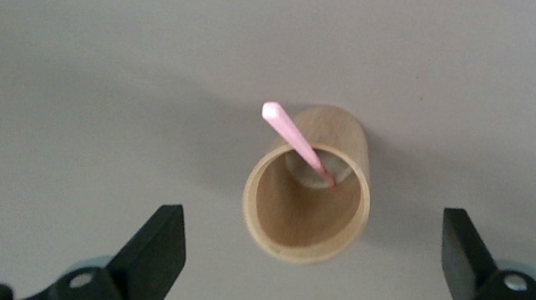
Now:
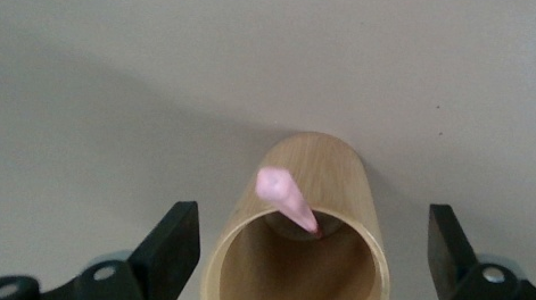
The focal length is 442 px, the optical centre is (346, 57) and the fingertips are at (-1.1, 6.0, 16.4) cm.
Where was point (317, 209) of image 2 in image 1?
[316, 147]
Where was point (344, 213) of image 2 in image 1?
[333, 148]
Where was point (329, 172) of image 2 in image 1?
[327, 126]
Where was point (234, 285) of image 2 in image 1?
[267, 205]
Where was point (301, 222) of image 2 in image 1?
[303, 153]
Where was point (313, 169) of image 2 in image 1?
[316, 125]
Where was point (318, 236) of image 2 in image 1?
[330, 183]
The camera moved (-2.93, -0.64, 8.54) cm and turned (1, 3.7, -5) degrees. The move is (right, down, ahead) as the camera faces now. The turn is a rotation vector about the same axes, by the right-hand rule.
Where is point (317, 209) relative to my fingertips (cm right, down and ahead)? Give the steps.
Match in image 1: (316, 147)
Lens distortion: small
With the camera's turn undone = (316, 147) rotated by (-1, -3.7, 5) degrees = (279, 151)
Parallax in y = 151 - 209 = -58 px
Pixels from centre = 151 - 57 = 94 px
Depth = (focal length × move down - pixels from centre × move ahead) / parallax = (442 × (-0.64) - 94 × 8.54) / (-58) = (-282.88 - 802.76) / (-58) = -1085.64 / (-58) = 18.7 cm
Right of the camera = (x - centre x) × depth / focal length = (317 - 346) × 18.7 / 442 = -1.2 cm
Down from the camera = (y - centre y) × depth / focal length = (209 - 57) × 18.7 / 442 = 6.4 cm
Offset = (right, down, depth) - fingertips = (-1.2, 6.4, 18.7) - (-1.1, 6.0, 16.4) = (-0.1, 0.4, 2.3) cm
Would the fingertips close on that exact spot? no
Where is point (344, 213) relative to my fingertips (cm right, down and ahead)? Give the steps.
Match in image 1: (333, 148)
Lens distortion: small
With the camera's turn undone = (333, 148) rotated by (-1, -3.7, 5) degrees = (296, 154)
Parallax in y = 154 - 213 = -59 px
Pixels from centre = 154 - 57 = 97 px
Depth = (focal length × move down - pixels from centre × move ahead) / parallax = (442 × (-0.64) - 97 × 8.54) / (-59) = (-282.88 - 828.38) / (-59) = -1111.26 / (-59) = 18.8 cm
Right of the camera = (x - centre x) × depth / focal length = (344 - 346) × 18.8 / 442 = -0.1 cm
Down from the camera = (y - centre y) × depth / focal length = (213 - 57) × 18.8 / 442 = 6.6 cm
Offset = (right, down, depth) - fingertips = (-0.1, 6.6, 18.8) - (-1.1, 6.0, 16.4) = (1.0, 0.6, 2.4) cm
Would the fingertips close on that exact spot? no
